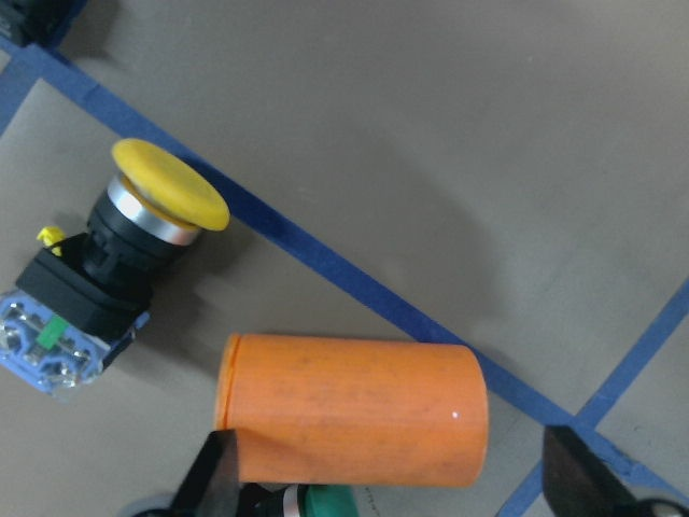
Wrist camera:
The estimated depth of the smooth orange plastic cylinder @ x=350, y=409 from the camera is 0.147 m.
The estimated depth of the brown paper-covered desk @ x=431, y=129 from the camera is 0.176 m.
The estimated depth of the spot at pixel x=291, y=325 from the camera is 0.184 m.
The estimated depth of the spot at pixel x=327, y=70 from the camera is 0.170 m.
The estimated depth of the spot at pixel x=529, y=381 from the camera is 0.196 m.
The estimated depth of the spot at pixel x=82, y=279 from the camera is 0.146 m.
